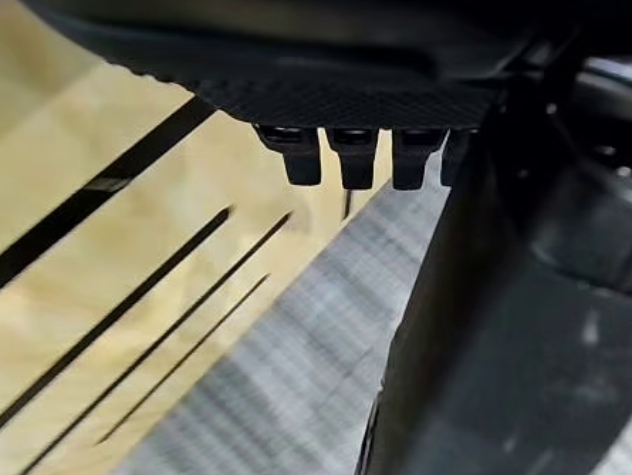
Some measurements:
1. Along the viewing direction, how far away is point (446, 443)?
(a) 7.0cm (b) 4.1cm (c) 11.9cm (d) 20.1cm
a
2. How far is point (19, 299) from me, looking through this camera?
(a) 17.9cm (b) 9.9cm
a
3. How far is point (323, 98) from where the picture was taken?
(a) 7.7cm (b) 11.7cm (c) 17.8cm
a
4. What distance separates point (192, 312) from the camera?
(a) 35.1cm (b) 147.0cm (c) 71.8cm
a
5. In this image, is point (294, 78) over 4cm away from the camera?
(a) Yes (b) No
a
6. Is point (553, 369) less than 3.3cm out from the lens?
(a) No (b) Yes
a
